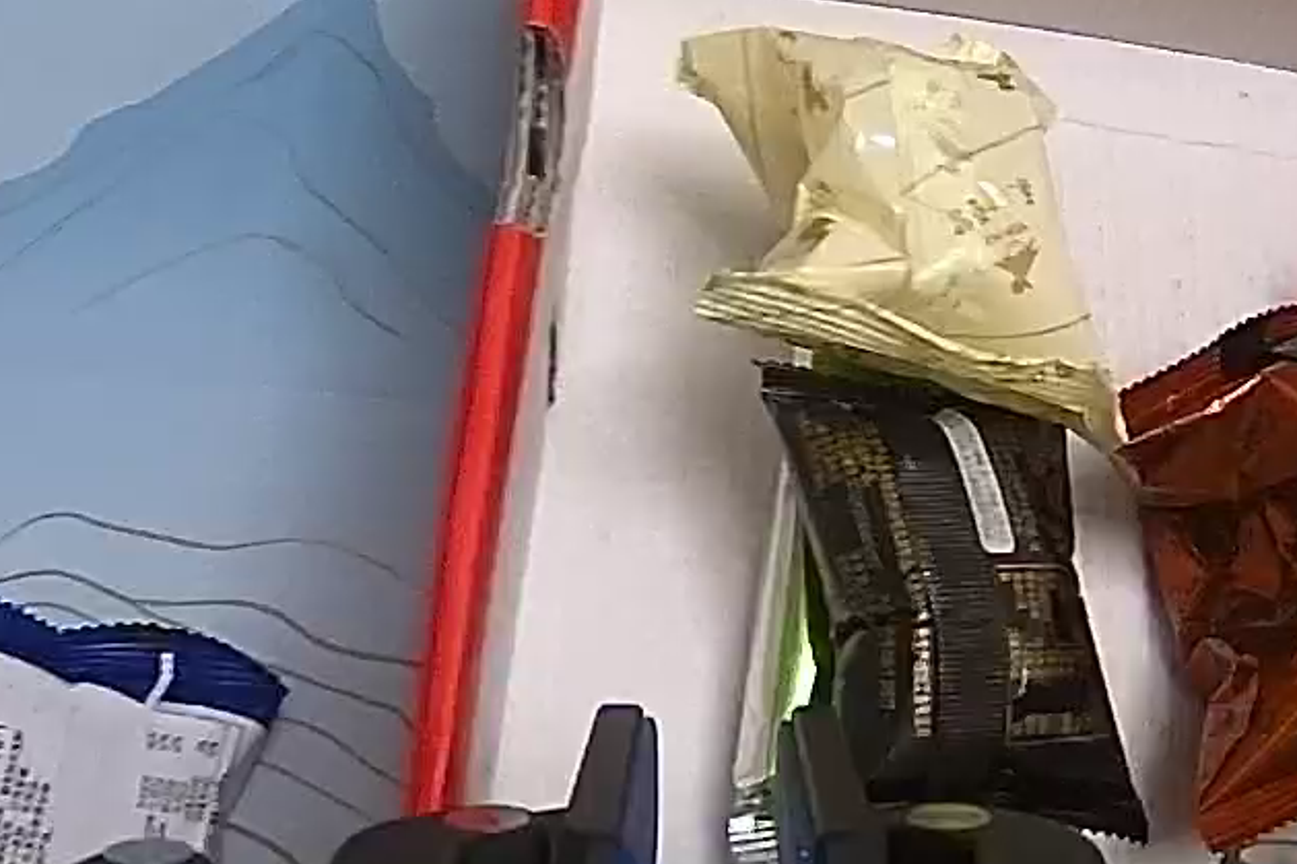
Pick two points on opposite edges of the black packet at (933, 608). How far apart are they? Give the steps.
Actual size ≈ 4.1 cm
Edges: (823, 632), (1077, 577)
Size in the image = sqrt((1077 - 823)^2 + (632 - 577)^2) = 260 px
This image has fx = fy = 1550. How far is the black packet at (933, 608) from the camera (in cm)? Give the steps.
Distance = focal length * actual size / size in the image = 1550 * 4.1 / 260 = 24.4 cm
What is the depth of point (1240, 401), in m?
0.243
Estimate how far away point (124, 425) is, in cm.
27.4
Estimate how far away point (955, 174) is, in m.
0.229
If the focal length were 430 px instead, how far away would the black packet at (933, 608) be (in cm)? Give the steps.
Distance = focal length * actual size / size in the image = 430 * 4.1 / 260 = 6.8 cm
